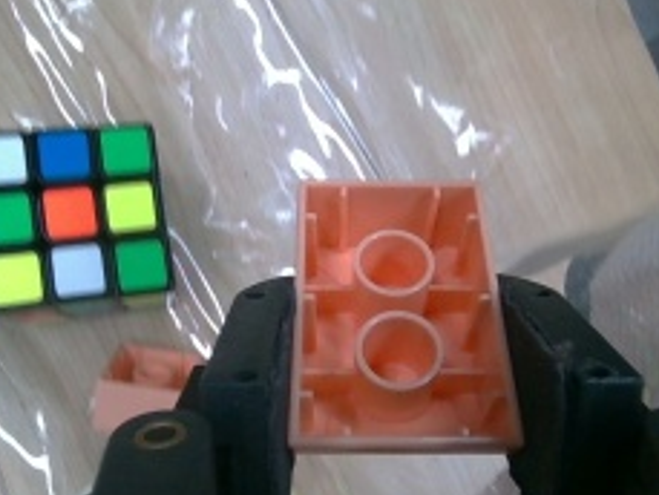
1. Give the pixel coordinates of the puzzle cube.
[70, 217]
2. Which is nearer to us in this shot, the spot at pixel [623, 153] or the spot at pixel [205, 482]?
It's the spot at pixel [205, 482].
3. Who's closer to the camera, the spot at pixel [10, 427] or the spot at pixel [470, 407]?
It's the spot at pixel [470, 407].
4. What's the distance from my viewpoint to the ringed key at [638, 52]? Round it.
I don't see a ringed key.
